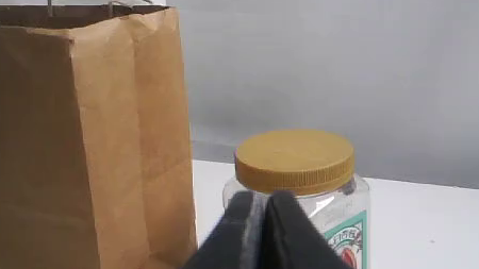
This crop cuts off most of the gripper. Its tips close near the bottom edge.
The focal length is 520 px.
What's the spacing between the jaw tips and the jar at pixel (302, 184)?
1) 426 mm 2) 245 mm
2
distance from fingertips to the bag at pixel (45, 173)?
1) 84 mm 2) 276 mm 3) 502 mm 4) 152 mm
2
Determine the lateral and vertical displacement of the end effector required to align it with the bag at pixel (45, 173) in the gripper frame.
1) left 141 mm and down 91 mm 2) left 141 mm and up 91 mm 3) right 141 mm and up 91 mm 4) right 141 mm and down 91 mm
1
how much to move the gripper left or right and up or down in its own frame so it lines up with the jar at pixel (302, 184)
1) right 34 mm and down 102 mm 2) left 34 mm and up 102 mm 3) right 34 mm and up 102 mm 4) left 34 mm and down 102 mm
1
